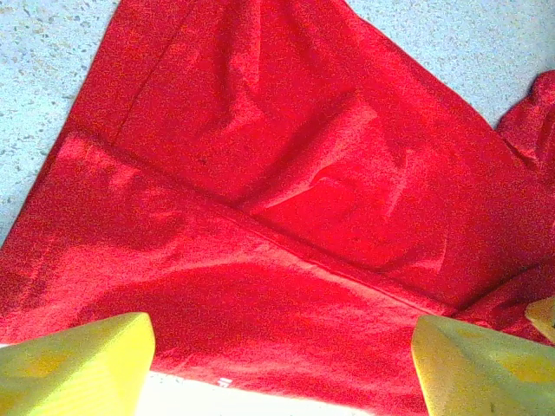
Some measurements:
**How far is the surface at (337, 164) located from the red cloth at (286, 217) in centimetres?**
7

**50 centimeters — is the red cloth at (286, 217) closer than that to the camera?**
yes

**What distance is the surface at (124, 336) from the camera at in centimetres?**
8

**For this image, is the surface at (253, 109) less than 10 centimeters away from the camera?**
no

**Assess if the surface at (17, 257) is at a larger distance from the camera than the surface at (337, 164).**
no

